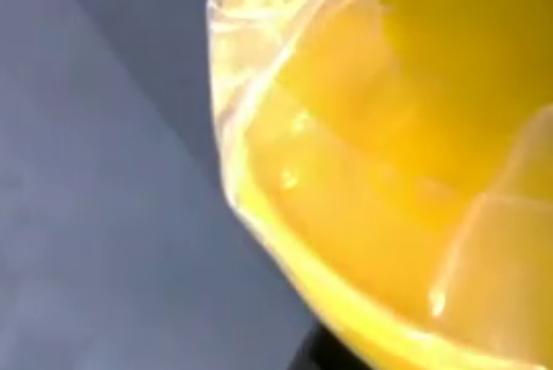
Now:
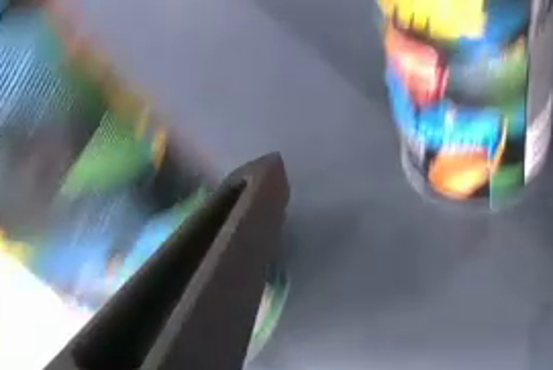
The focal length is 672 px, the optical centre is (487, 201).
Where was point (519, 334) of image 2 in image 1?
out of view
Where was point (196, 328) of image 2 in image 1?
on the gripper
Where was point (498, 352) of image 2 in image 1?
out of view
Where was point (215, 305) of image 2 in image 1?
on the gripper
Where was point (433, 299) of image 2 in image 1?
out of view
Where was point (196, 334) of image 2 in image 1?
on the gripper
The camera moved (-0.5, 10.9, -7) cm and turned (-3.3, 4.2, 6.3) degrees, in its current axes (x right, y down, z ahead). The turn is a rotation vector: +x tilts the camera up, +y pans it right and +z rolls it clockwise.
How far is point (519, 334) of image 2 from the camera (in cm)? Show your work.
In image 1: out of view, so can't triangulate
Estimated depth ≈ 26.4 cm
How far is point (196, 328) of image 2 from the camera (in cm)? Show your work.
In image 1: it moves with the camera, so can't triangulate
Estimated depth ≈ 8.5 cm
